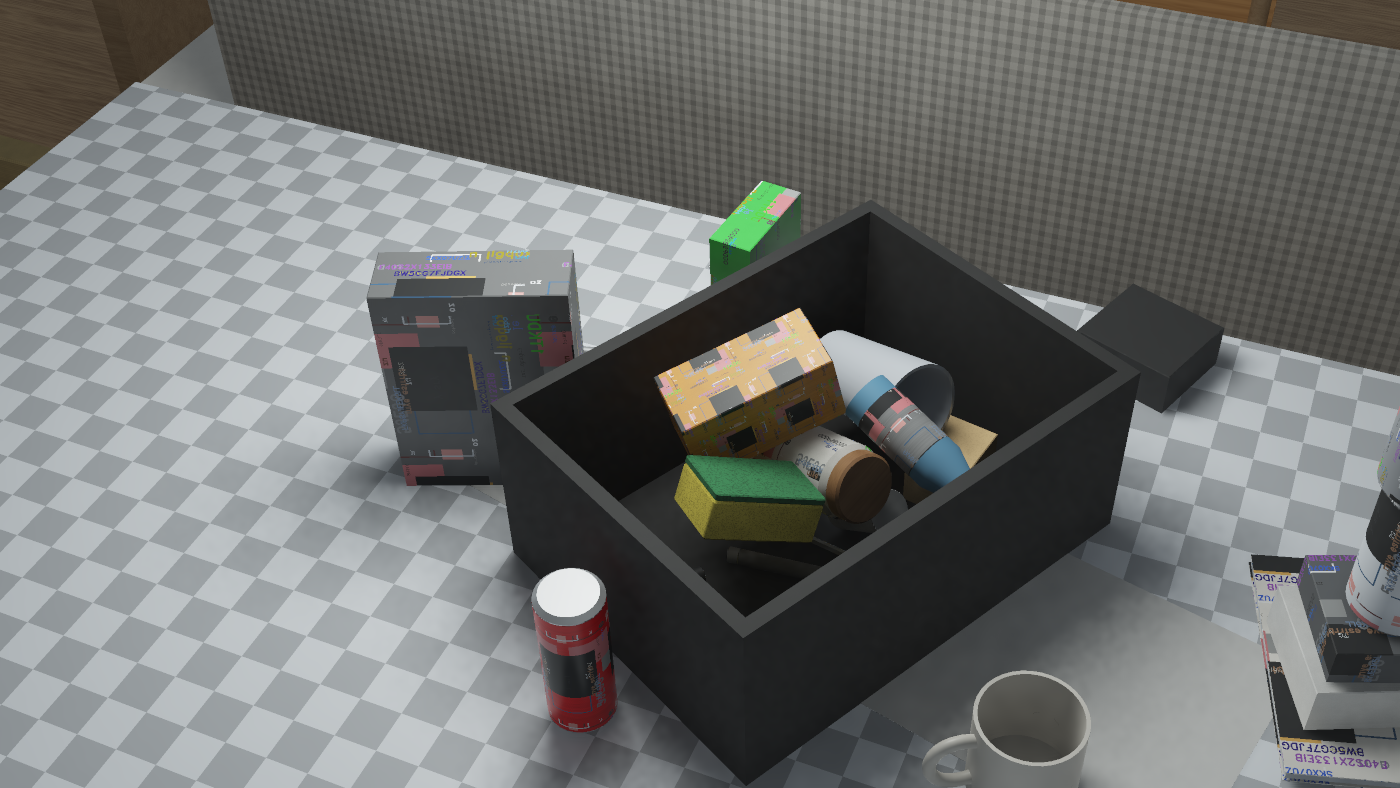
**Question:** Say the depth of the mug at (1021,731). Use m. Number only.
**Answer:** 1.21

**Question:** Compute the norm of the vector from the box at (466,348) to the sponge at (749,499). Use m. Number only.
**Answer:** 0.27

**Question:** Give me the range from the camera to the box at (466,348). Use m. Number only.
**Answer:** 1.32

**Question:** Does pixel (1376,492) lie farther from the camera than pixel (1286,729)?
**Answer:** Yes.

**Question:** The sponge at (749,499) is how far from the camera? Use m. Number only.
**Answer:** 1.21

**Question:** What's the camera depth reading for pixel (934,413)? Use m. Number only.
**Answer:** 1.38

